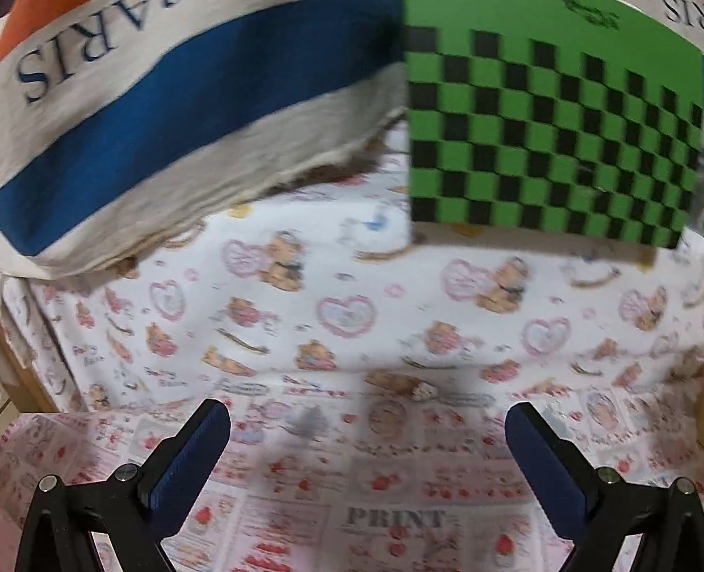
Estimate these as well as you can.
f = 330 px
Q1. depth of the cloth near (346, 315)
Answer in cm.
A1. About 20.0 cm

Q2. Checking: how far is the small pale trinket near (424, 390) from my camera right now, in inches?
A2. About 8.9 in

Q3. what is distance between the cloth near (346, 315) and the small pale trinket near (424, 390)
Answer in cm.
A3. About 8.5 cm

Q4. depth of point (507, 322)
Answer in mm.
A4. About 187 mm

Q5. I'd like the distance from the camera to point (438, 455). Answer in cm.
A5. About 17.9 cm

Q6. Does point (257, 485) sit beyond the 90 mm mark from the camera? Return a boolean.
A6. True

